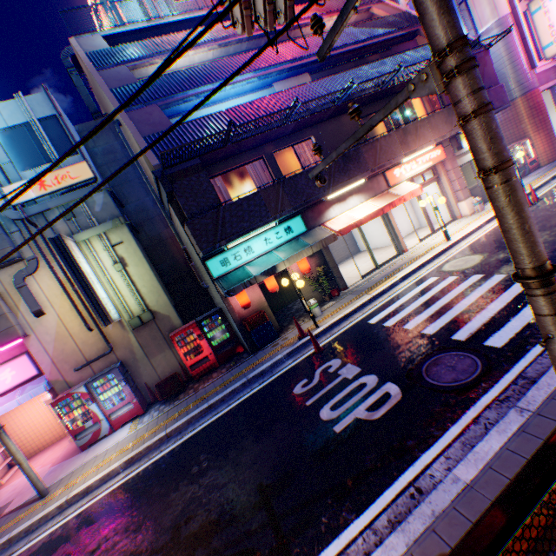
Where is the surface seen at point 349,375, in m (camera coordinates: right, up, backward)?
(1.76, -2.40, -6.83)

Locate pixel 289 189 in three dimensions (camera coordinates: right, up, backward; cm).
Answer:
(44, 333, -1048)

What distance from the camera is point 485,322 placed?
625cm

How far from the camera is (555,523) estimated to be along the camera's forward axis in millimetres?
2631

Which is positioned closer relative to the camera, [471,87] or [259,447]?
[471,87]

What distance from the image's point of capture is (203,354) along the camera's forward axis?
11.2 m

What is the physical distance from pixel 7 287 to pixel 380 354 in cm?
1276

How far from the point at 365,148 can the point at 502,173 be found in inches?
427

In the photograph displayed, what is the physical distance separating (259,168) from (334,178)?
3230 mm

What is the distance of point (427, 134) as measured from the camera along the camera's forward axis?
12.8 meters

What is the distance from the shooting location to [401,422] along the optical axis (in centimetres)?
480

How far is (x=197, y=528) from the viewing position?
4.77m

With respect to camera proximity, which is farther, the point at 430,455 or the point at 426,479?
the point at 430,455

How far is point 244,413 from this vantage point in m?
7.49

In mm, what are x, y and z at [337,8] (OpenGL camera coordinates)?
(3552, 16101, -16594)

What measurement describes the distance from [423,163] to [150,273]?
13971 mm

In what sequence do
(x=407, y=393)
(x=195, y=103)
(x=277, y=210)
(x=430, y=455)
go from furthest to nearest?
(x=195, y=103)
(x=277, y=210)
(x=407, y=393)
(x=430, y=455)

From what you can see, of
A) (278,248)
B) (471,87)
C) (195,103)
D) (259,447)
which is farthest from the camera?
(195,103)

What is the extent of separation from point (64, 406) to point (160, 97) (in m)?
12.3

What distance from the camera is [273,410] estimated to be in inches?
276

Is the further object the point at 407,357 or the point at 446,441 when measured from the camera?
the point at 407,357

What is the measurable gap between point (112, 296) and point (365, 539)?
11.1 metres

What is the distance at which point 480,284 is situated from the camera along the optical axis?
7934mm
